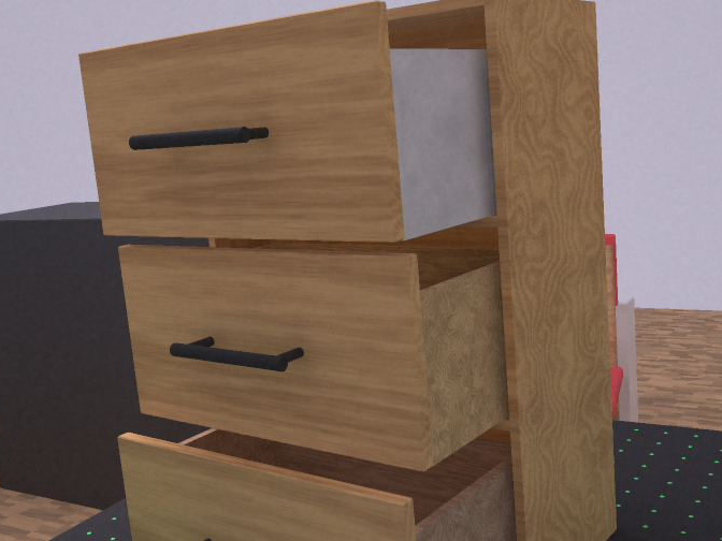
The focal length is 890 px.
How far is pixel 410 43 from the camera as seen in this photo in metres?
0.914

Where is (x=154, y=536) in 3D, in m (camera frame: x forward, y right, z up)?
(0.786, -0.182, -0.234)

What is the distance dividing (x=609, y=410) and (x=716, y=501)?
0.177 m

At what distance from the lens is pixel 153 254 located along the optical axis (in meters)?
0.757

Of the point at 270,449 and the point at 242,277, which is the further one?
the point at 270,449

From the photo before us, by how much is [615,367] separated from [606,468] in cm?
180.8

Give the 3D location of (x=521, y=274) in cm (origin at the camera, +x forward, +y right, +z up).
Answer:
(69.7, 12.6, -0.3)

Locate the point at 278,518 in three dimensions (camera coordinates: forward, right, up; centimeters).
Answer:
(68.1, -6.3, -19.0)

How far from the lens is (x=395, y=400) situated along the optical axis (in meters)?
0.624

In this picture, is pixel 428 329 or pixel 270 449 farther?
pixel 270 449

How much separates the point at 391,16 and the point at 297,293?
234mm

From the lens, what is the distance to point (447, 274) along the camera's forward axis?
2.638 ft

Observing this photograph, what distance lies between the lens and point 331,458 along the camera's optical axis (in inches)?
35.41

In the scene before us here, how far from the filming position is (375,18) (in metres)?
0.558

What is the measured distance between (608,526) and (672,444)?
0.253 m

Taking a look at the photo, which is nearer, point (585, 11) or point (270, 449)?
point (585, 11)

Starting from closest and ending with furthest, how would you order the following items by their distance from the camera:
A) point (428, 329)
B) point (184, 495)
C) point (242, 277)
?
point (428, 329)
point (242, 277)
point (184, 495)

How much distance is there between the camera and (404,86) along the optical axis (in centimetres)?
58.8

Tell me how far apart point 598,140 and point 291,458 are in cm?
44.8

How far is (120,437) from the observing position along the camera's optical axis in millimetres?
789

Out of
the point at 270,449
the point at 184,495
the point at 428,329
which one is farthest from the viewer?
the point at 270,449

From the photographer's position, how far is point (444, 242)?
36.84 inches

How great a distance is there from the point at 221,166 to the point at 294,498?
10.00 inches
